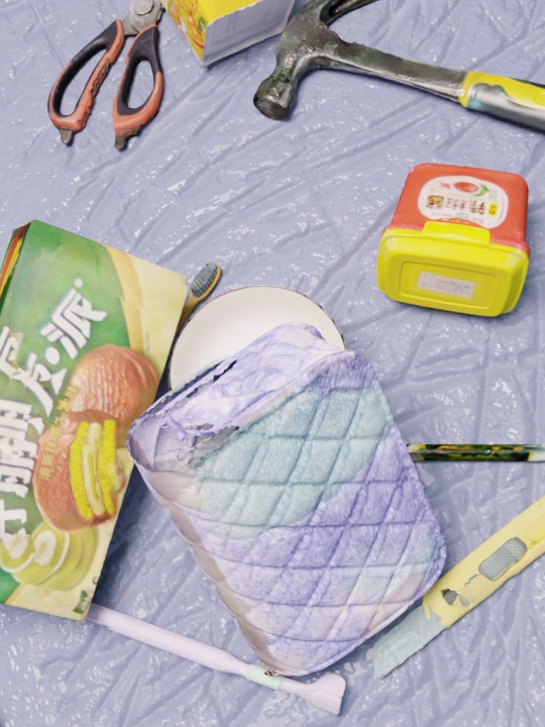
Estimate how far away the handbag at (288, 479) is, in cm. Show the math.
Edge pixels: (219, 362), (388, 626)
Actual size parallel to the image plane ~ 18.0 cm
Apparent size = sqrt((388 - 219)**2 + (626 - 362)**2) = 313 px
Focal length ~ 930 px
Depth = focal length * actual size / apparent size = 930 * 18.0 / 313 = 53.5 cm
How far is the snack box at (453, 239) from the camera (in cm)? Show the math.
Edge pixels: (455, 165), (455, 313)
Actual size parallel to the image plane ~ 9.7 cm
Apparent size = 313 - 165 = 148 px
Depth = focal length * actual size / apparent size = 930 * 9.7 / 148 = 61.0 cm
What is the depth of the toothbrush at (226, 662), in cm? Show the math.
Edge pixels: (93, 605), (343, 697)
Actual size parallel to the image plane ~ 17.3 cm
Apparent size = sqrt((343 - 93)**2 + (697 - 605)**2) = 266 px
Depth = focal length * actual size / apparent size = 930 * 17.3 / 266 = 60.5 cm
